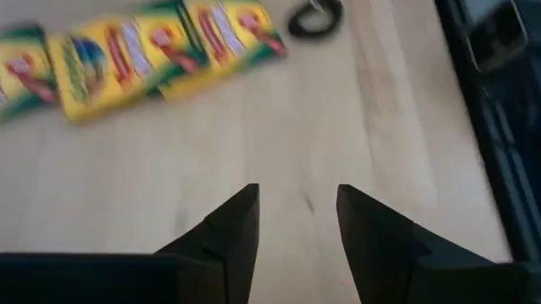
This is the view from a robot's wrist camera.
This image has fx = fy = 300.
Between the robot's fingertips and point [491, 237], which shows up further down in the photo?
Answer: Point [491, 237]
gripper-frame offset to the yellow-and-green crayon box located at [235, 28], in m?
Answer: Left: 0.039 m, then up: 0.063 m, then forward: 0.163 m
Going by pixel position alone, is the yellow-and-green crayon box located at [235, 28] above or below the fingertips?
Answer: Above
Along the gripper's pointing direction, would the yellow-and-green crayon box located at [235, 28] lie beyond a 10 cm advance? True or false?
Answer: True
